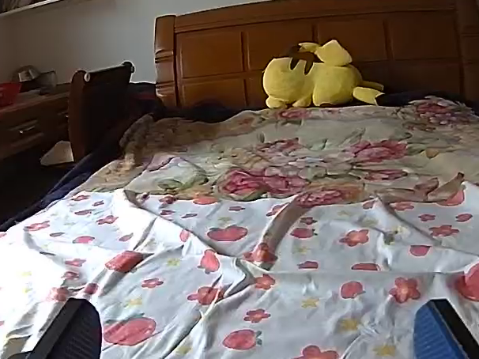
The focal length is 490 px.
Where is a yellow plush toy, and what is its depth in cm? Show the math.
Location: (318, 77)
Edge pixels: (263, 76), (358, 71)
Size in the image = sqrt((358 - 263)^2 + (76 - 71)^2) = 95 px
Actual size ≈ 36.7 cm
Distance = focal length * actual size / size in the image = 490 * 36.7 / 95 = 189.3 cm
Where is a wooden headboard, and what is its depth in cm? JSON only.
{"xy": [407, 41], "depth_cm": 192.5}
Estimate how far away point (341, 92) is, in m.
1.800
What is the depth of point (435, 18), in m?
1.898
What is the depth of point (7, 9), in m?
2.101
